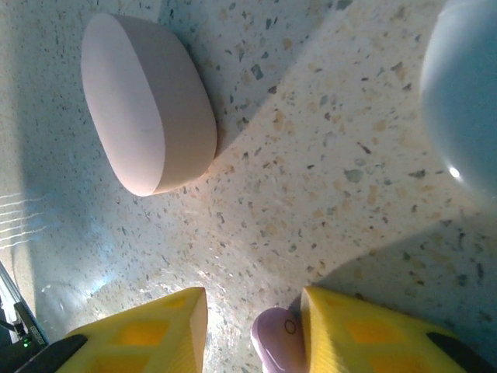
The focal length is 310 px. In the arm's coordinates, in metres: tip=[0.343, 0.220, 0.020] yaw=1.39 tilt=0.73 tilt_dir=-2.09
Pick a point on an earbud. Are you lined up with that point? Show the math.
Earbud: at (276, 346)
Where the gripper would land if lowered vertically: (275, 287)
Error right in the picture ≈ 0.007 m
Error up in the picture ≈ -0.012 m
Picture right, in the arm's axes = (cos(yaw), sin(yaw)) = (cos(1.39), sin(1.39)) = (0.180, 0.984)
Picture up, in the arm's axes = (-sin(yaw), cos(yaw)) = (-0.984, 0.180)
Move = error right × picture right + error up × picture up = 0.007 × (0.180, 0.984) + (-0.012) × (-0.984, 0.180) = (0.013, 0.005) m
Goal = tip + move = (0.343, 0.220) + (0.013, 0.005) = (0.356, 0.225) m
Length of the move = √(0.013² + 0.005²) = 0.014 m
Lined up (within 0.02 m)? 0.014 < 0.02, so yes
